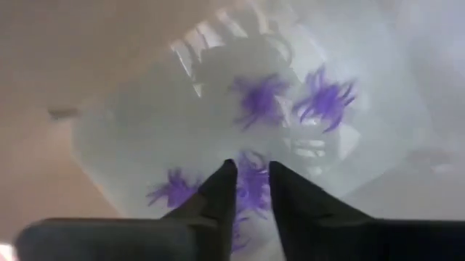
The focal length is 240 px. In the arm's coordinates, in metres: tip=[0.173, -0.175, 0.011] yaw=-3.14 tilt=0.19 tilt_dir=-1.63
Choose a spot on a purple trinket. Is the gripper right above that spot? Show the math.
Purple trinket: at (252, 165)
Where the gripper would land: (251, 157)
Offset right in the image ≈ 0.001 m
Offset up in the image ≈ -0.005 m
Image right, in the arm's axes = (cos(yaw), sin(yaw)) = (cos(-3.14), sin(-3.14)) = (-1.000, -0.002)
Image up, in the arm's axes = (-sin(yaw), cos(yaw)) = (0.002, -1.000)
Move = offset right · image right + offset up · image up = 0.001 · (-1.000, -0.002) + (-0.005) · (0.002, -1.000) = (-0.001, 0.005) m
Target = tip + move = (0.173, -0.175) + (-0.001, 0.005) = (0.172, -0.170) m
Distance to move = √((-0.001)² + 0.005²) = 0.005 m
Lined up (within 0.02 m)? 0.005 < 0.02, so yes
